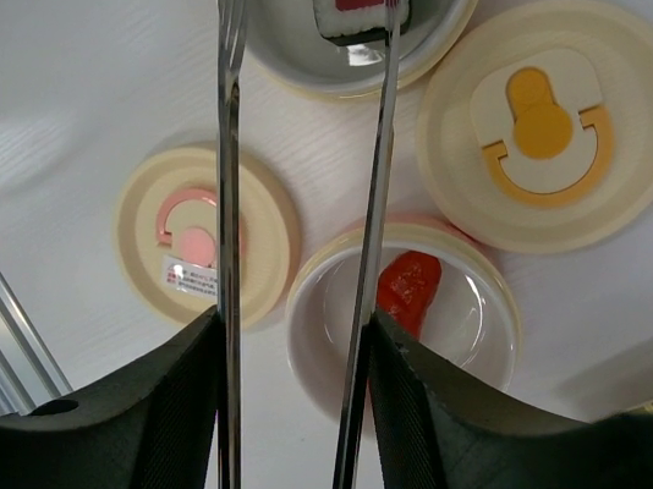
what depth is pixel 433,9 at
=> 20.6cm.
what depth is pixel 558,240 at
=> 23.5cm.
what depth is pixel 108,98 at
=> 28.3cm.
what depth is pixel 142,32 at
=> 26.8cm.
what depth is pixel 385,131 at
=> 24.9cm.
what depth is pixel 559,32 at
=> 21.3cm.
